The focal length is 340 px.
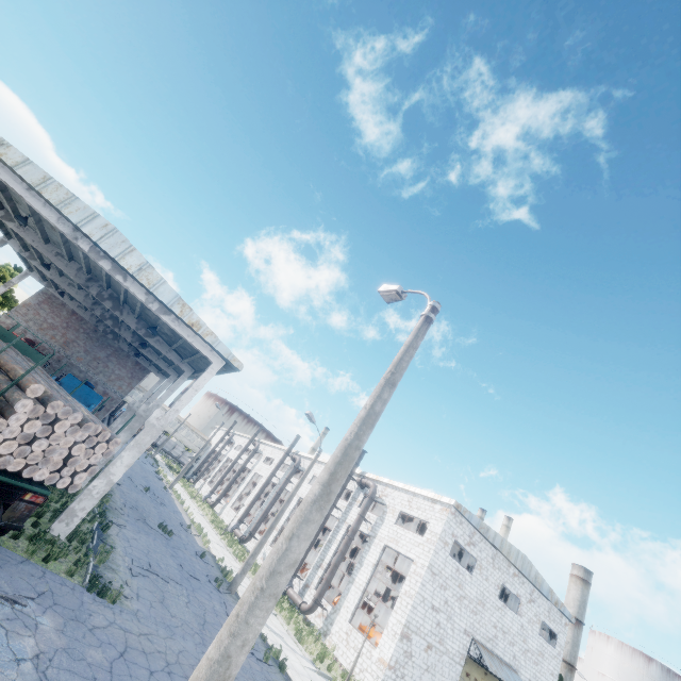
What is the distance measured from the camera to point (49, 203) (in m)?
12.2

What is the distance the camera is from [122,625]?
9.28 metres

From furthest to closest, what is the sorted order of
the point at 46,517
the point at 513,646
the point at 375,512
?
the point at 375,512 → the point at 513,646 → the point at 46,517

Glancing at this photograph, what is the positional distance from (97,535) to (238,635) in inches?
531

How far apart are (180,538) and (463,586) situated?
1881 centimetres

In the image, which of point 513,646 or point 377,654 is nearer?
point 377,654

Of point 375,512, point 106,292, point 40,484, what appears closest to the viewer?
point 40,484

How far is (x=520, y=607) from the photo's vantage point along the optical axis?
25.8 m

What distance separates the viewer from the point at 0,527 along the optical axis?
8102 millimetres

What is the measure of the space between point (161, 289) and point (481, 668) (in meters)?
29.5

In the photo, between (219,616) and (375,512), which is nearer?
(219,616)

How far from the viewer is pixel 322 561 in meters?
27.2

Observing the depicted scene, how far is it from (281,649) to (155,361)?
19.2 meters

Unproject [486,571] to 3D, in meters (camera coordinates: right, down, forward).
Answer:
(10.39, 16.44, 24.19)

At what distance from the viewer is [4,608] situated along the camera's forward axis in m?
7.08

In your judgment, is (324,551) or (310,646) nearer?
(310,646)

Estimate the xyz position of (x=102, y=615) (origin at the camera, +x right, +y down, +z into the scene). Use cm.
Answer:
(-634, 733, 907)

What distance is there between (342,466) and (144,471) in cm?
4083

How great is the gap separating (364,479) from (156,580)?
18.2 m

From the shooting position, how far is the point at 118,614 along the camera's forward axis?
9602 millimetres

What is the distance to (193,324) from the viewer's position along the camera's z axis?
46.2ft

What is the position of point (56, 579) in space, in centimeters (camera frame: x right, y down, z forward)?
(-763, 643, 916)

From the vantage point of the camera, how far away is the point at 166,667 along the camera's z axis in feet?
29.1
